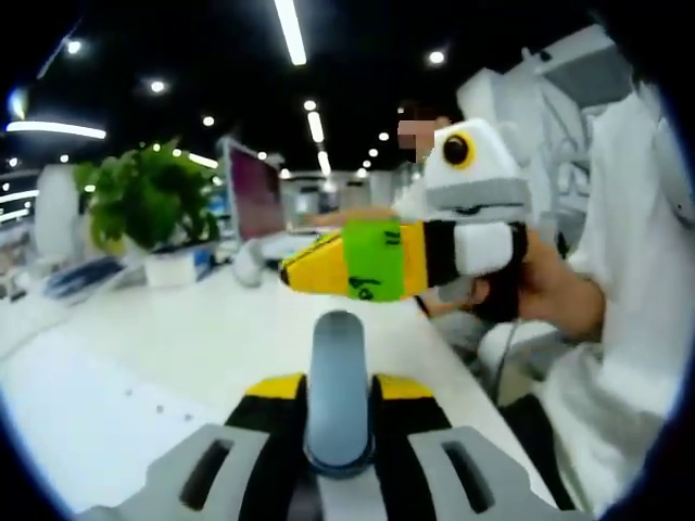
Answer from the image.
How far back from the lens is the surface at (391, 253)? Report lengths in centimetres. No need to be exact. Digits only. 8
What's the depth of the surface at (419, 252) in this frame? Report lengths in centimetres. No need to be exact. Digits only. 8
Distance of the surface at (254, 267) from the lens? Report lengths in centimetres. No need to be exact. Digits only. 32
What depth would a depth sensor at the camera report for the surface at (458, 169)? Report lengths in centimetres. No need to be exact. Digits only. 13
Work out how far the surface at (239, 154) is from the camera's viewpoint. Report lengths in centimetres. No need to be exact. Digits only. 42
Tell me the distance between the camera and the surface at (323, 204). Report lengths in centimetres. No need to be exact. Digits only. 599
